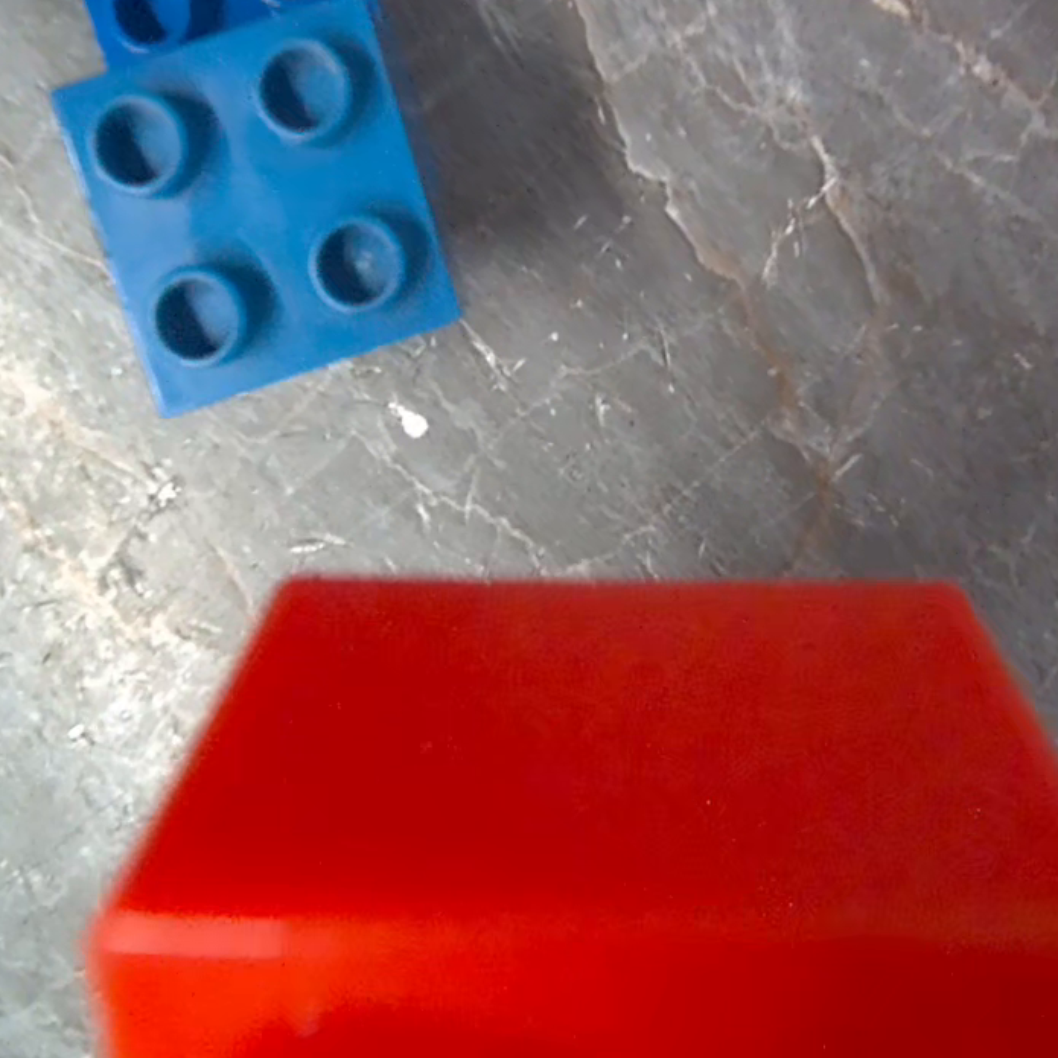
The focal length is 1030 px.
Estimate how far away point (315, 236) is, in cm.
10.4
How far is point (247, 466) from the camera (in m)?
0.14
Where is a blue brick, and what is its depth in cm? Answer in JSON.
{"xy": [241, 130], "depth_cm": 10.4}
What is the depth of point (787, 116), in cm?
14.2
